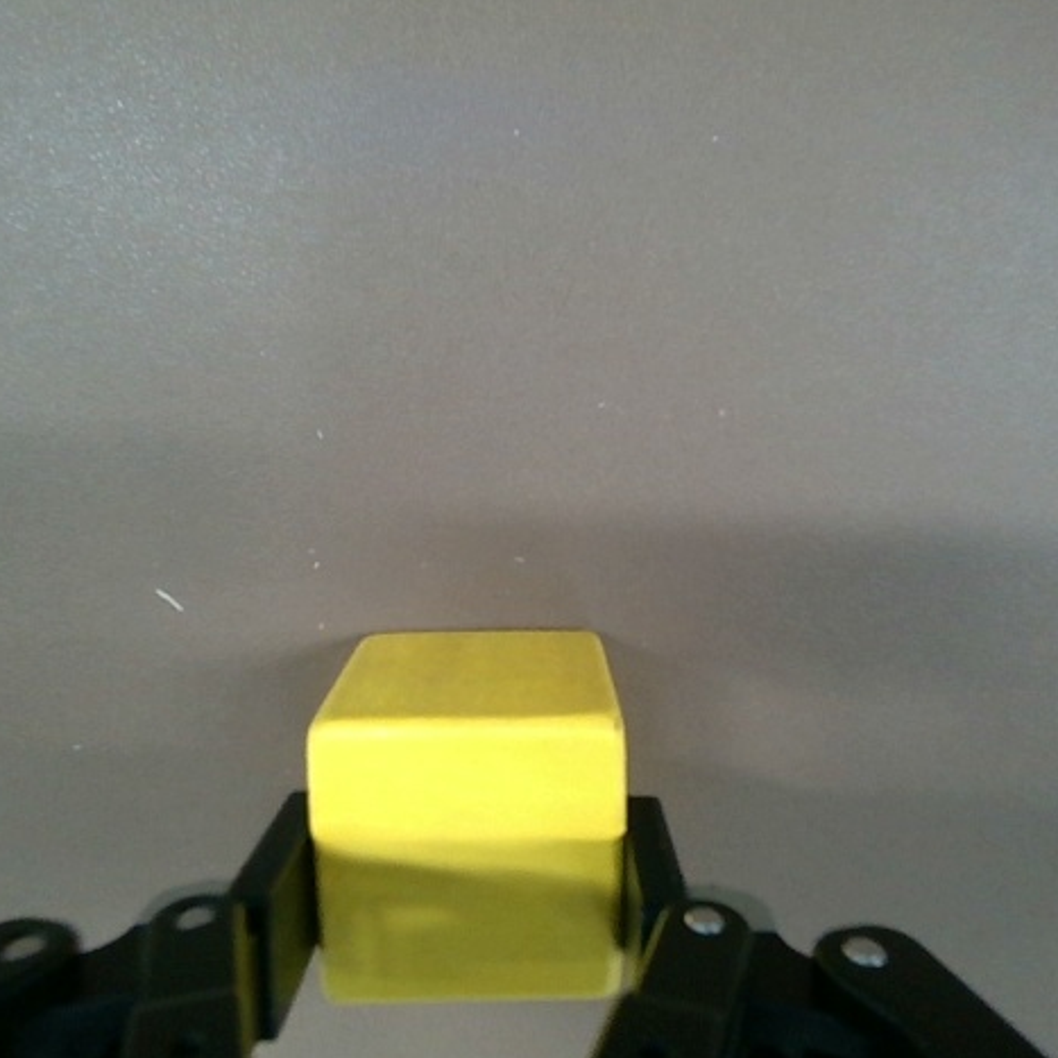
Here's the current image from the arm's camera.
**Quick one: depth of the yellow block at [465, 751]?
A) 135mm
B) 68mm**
A) 135mm

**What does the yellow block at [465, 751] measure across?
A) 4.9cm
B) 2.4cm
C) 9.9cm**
A) 4.9cm

